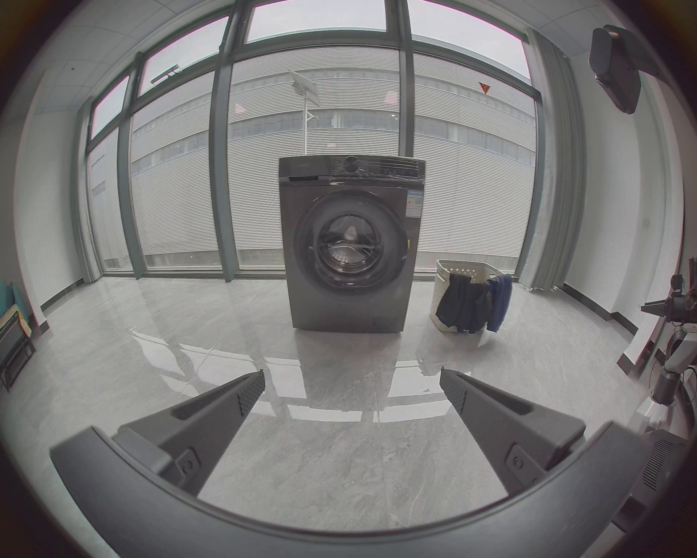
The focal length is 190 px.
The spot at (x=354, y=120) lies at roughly 114 cm from the camera.
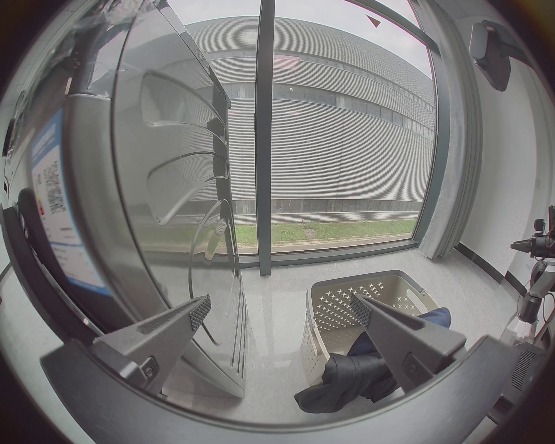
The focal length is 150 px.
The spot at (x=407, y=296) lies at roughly 37 cm from the camera.
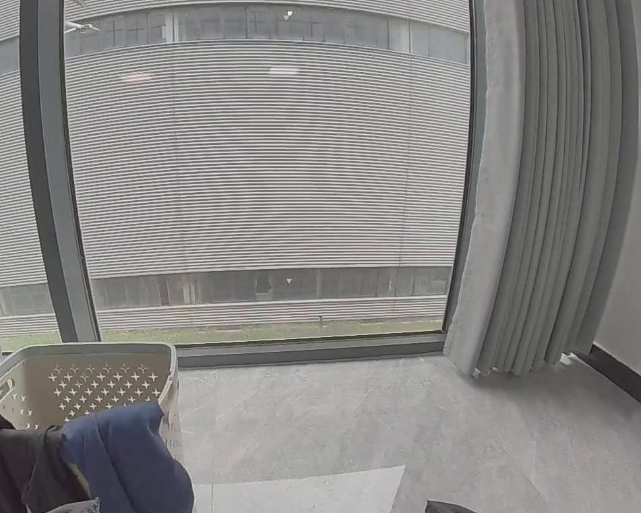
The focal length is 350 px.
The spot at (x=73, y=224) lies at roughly 100 cm from the camera.
